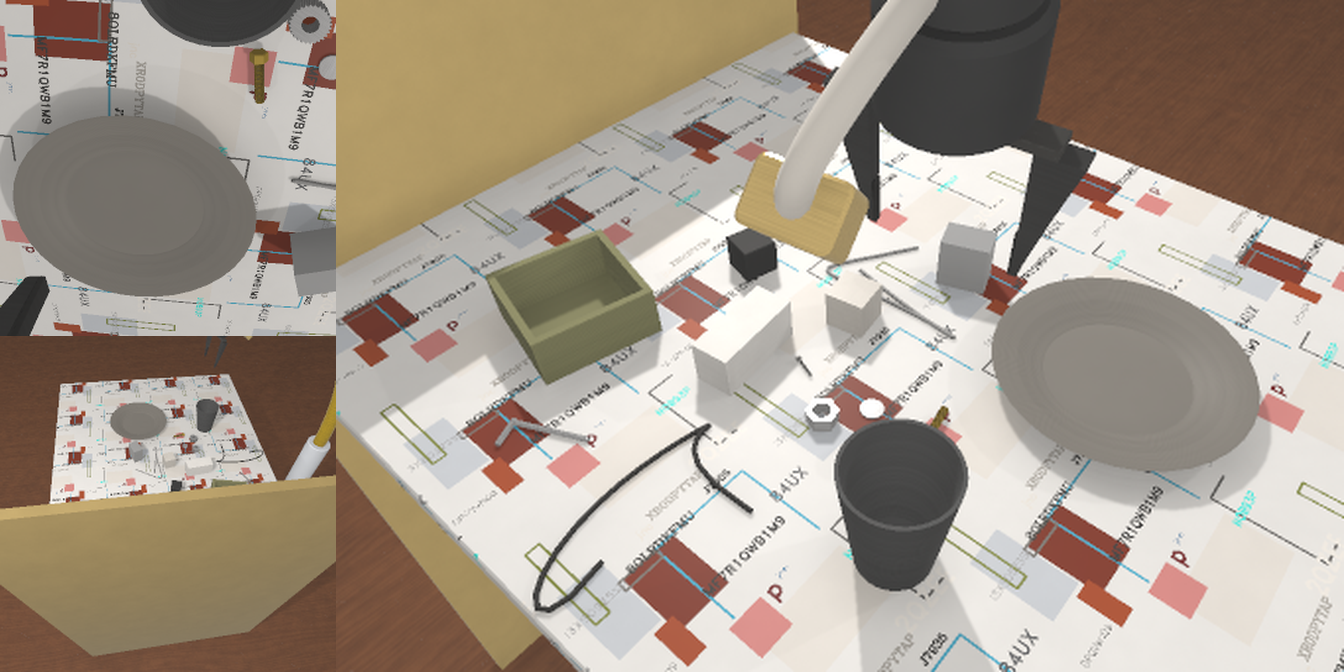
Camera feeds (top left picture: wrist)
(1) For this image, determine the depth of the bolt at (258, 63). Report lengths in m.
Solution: 0.386
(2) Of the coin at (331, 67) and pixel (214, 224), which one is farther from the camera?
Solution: pixel (214, 224)
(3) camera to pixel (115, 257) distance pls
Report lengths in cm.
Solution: 54.9
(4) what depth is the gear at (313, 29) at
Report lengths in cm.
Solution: 36.5
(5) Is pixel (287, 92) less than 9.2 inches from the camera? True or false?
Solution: False.
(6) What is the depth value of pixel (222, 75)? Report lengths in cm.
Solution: 41.0
